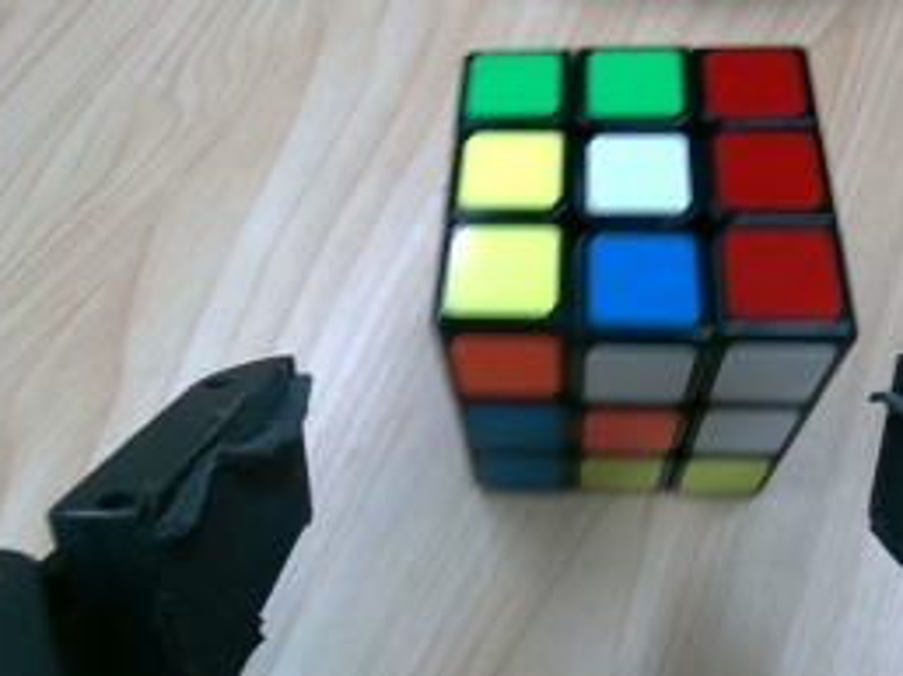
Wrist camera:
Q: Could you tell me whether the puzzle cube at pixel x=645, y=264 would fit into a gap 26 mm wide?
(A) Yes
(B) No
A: B
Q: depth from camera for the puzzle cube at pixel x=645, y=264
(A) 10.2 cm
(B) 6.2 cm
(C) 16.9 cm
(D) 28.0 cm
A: A
